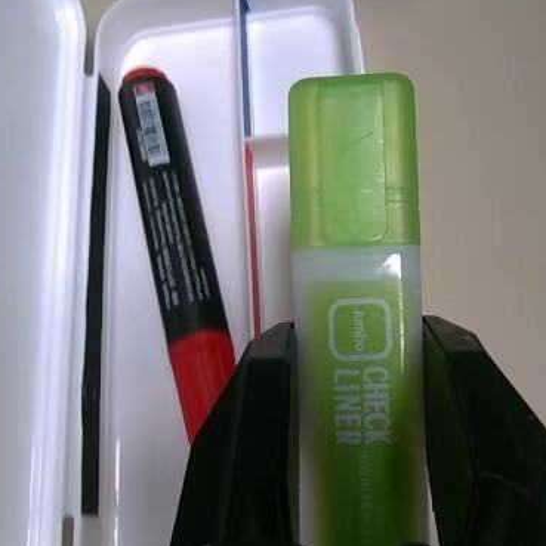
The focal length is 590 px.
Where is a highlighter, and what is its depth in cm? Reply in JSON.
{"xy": [352, 281], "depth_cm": 10.6}
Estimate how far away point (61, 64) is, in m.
0.185
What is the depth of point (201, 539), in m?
0.071
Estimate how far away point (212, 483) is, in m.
0.078
